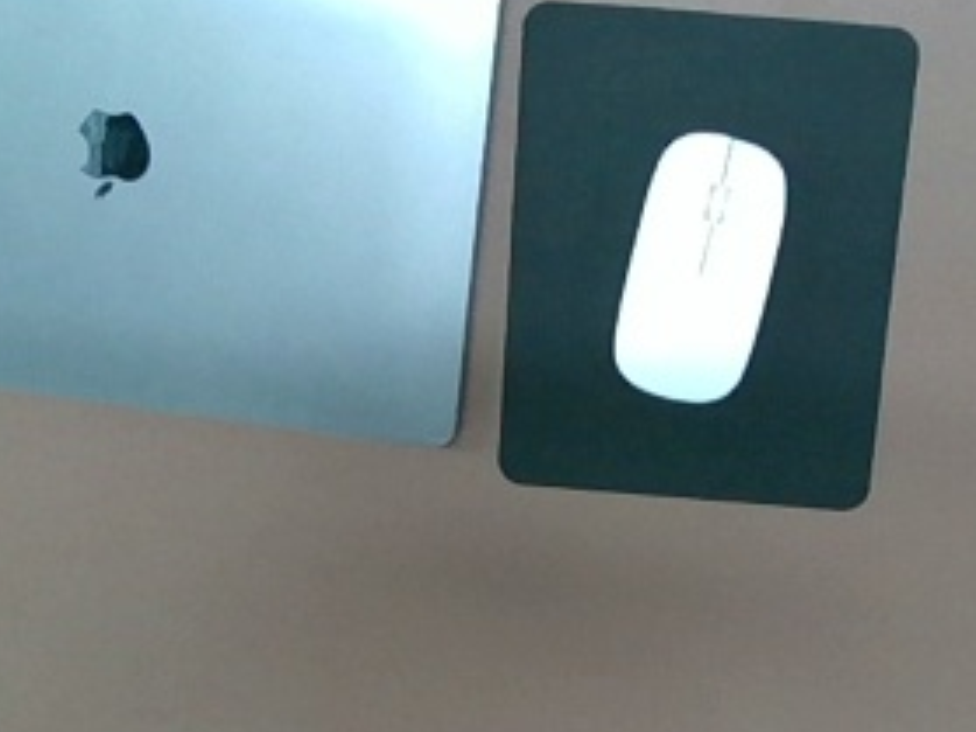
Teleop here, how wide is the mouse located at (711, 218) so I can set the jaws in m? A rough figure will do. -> 0.06 meters
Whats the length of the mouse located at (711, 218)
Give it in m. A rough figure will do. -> 0.11 meters
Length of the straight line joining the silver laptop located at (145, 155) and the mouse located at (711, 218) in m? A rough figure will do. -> 0.24 meters
